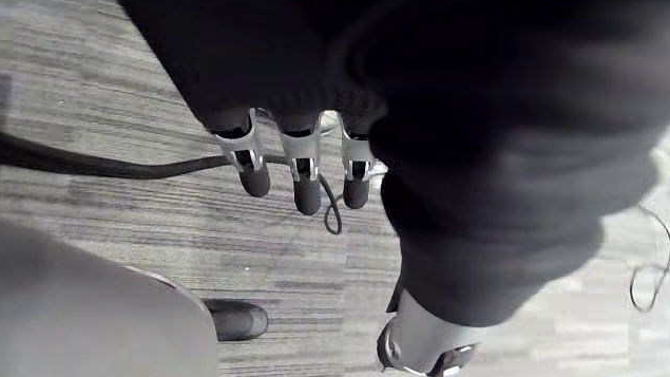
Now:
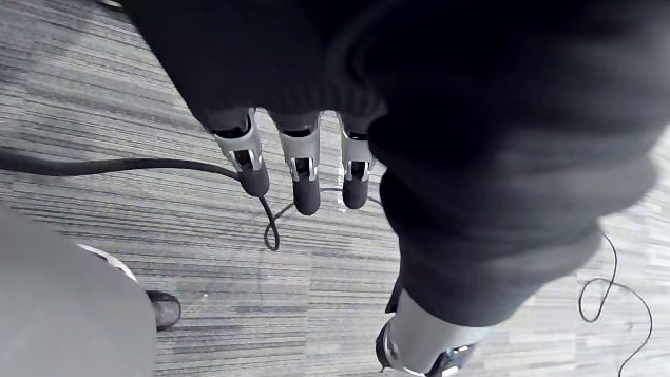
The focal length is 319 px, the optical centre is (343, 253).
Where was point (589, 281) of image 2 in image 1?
[639, 268]
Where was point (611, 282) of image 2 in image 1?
[665, 269]
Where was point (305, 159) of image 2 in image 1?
on the gripper
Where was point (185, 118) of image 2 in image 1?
hidden
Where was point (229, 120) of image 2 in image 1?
on the gripper
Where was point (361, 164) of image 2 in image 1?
on the gripper
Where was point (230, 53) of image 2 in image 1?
on the gripper
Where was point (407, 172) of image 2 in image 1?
on the gripper
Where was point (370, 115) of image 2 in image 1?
on the gripper
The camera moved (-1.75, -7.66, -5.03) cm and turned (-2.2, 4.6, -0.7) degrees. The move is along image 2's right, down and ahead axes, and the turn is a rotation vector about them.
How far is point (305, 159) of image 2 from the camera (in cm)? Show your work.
Match in image 1: it moves with the camera, so can't triangulate
Depth ≈ 17.0 cm
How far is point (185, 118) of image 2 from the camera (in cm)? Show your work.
Match in image 1: hidden, so can't triangulate
Depth ≈ 58.7 cm
